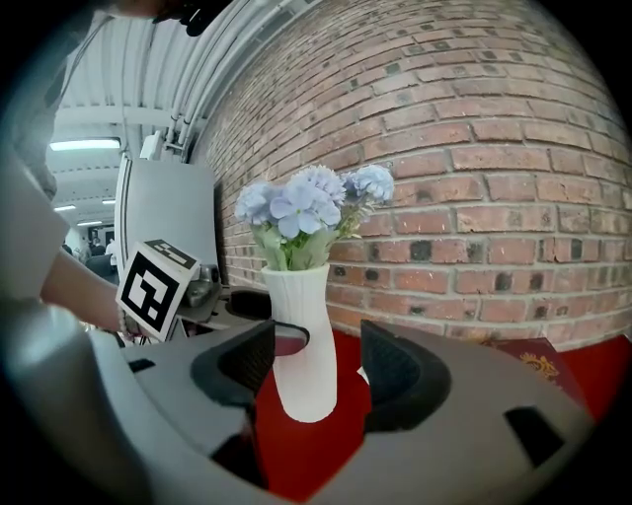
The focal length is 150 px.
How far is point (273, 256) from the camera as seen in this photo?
0.145m

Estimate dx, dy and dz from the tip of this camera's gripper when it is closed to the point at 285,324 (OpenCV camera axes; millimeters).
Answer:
(-23, 22, 35)

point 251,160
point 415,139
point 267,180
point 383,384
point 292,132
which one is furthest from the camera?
point 251,160

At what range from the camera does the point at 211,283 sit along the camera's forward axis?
0.144m

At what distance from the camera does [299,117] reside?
0.398 m

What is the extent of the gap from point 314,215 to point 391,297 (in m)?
0.284

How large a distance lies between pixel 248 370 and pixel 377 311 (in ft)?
1.094

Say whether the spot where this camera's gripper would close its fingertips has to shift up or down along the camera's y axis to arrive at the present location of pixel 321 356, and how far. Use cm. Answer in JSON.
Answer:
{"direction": "down", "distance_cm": 7.5}

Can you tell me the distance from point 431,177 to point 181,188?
3.394 ft

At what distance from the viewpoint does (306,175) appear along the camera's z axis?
0.136 m

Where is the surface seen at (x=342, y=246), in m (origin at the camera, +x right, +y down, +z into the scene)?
(0.067, -0.013, 0.369)

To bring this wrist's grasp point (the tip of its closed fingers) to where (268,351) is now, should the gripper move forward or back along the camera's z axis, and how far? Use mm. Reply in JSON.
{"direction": "back", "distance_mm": 27}

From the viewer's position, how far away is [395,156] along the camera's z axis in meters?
0.262

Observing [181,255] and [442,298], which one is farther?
[442,298]

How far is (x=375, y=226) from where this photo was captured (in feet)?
1.024

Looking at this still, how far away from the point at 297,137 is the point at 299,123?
2.04 inches

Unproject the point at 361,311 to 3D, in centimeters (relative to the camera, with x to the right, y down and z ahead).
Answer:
(11.7, 15.0, 35.2)

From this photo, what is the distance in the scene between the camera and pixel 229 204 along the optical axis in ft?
2.505

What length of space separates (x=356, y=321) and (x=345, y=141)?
0.463 metres

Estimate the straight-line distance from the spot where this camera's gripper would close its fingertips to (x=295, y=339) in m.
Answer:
0.035

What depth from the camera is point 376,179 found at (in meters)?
0.130

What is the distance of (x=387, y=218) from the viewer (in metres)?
0.294

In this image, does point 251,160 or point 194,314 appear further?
point 251,160

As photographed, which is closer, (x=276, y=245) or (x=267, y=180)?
(x=276, y=245)

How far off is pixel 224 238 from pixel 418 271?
3.217 feet

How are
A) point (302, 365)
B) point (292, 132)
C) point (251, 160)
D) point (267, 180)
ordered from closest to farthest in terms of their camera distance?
point (302, 365), point (292, 132), point (267, 180), point (251, 160)

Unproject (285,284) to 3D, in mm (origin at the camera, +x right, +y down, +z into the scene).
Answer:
(-28, 32, 141)
